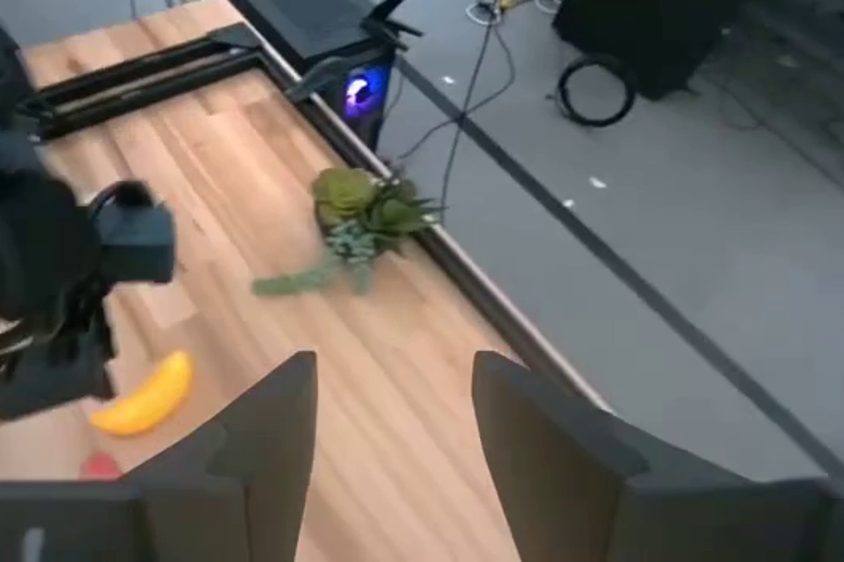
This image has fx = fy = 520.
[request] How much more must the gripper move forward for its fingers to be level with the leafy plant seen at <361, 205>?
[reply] 42.3 cm
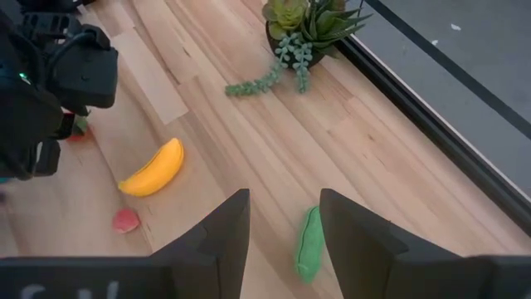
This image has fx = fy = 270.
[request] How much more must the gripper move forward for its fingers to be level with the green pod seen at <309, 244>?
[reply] 15.1 cm
